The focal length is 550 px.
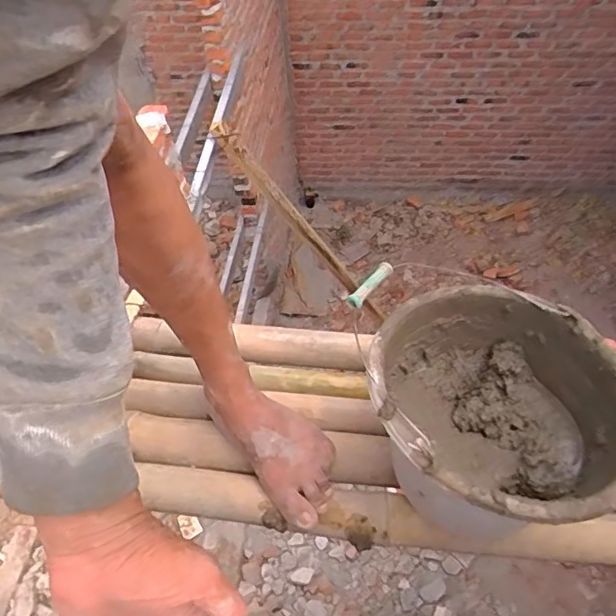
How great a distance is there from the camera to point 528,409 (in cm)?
67.1

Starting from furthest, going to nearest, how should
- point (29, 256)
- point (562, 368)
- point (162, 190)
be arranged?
point (562, 368), point (162, 190), point (29, 256)

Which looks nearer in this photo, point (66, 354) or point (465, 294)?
point (66, 354)

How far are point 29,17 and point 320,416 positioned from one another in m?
0.65

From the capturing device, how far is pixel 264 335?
89.4 centimetres

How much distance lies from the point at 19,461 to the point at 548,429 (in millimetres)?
563

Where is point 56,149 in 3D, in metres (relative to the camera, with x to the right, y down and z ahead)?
(-0.130, -0.082, 0.282)

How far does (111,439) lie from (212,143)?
2123 mm

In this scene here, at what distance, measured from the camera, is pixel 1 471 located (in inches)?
12.82

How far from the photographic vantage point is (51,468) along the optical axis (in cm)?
31.3

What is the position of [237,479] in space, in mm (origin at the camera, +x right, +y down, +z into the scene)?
(-93, 226, 720)

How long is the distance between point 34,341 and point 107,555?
137mm

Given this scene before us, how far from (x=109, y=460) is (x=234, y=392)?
353mm

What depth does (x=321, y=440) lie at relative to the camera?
2.380 ft

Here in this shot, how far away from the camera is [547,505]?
476mm

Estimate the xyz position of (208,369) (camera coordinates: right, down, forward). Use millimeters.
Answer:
(-122, 76, 674)

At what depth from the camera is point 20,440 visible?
0.31m

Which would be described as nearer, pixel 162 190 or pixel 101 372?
pixel 101 372

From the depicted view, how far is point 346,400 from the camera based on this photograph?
80.9cm

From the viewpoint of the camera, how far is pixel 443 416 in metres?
0.68

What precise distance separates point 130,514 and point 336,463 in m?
0.45

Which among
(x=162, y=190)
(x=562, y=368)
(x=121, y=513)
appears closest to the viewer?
(x=121, y=513)

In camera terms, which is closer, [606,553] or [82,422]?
[82,422]
